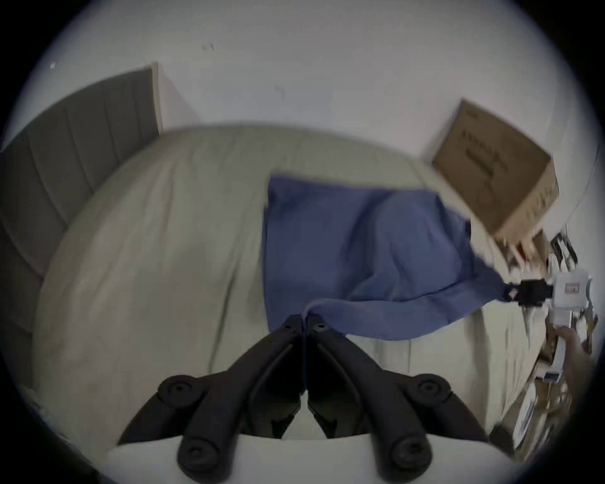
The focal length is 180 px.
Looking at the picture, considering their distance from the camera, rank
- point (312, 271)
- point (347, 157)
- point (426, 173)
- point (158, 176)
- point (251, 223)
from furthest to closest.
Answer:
point (426, 173), point (347, 157), point (158, 176), point (251, 223), point (312, 271)

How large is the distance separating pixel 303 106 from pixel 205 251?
746 mm

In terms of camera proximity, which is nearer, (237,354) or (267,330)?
(237,354)

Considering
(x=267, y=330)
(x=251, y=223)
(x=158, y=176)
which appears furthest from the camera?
(x=158, y=176)

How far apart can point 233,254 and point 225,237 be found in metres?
0.036

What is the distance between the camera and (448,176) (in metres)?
0.732

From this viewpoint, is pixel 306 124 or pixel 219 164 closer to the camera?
pixel 219 164

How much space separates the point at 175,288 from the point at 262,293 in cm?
11.9

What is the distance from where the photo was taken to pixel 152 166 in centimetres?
36.5

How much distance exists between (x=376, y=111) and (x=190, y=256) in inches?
36.05

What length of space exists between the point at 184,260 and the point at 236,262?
0.078 m

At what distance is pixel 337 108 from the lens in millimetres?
650

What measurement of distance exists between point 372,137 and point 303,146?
0.470 meters

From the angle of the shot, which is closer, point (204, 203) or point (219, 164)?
point (204, 203)

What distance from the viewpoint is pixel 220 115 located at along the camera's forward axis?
629mm

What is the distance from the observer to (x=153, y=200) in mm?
283

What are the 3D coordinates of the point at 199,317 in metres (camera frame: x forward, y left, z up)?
(0.179, 0.122, -0.089)

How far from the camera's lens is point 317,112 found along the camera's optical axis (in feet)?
2.178

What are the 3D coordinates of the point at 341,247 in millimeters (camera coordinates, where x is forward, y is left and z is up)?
(270, -60, -8)

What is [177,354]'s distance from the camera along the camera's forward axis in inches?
5.68

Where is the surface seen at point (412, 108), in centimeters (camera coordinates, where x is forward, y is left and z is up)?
(60.8, -54.1, 66.0)

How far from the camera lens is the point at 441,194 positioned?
21.22 inches

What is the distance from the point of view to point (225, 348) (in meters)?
0.163
